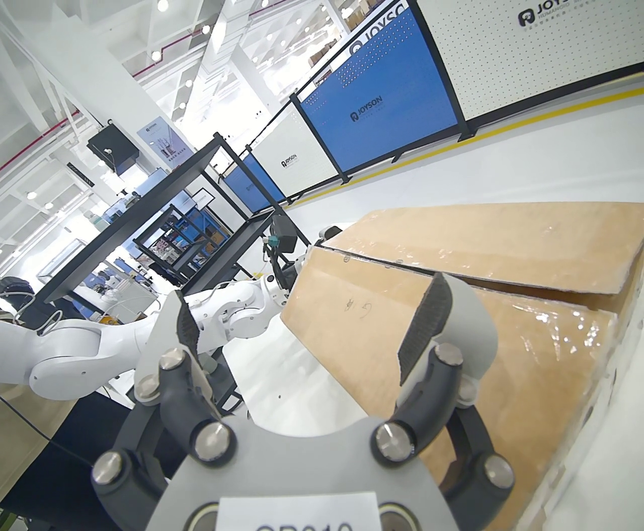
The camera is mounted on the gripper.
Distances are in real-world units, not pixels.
Prompt: The point at <334, 111> from the point at <313, 84>, distance? A rough figure will do.
Response: approx. 0.3 metres

Prompt: What's the z-distance of the point at <334, 111> from the camera? A rough figure will do.
Response: approx. 2.4 metres

Prompt: Checking: how far is the point at <322, 126> from my camera right now? A rough figure will do.
Response: approx. 2.6 metres

Prompt: Which of the point at <284, 421> and the point at <313, 84> is the camera farther from?
Response: the point at <313, 84>

Prompt: The point at <313, 125> to the point at <213, 297>, how far? A rough figure will do.
Response: approx. 2.7 metres

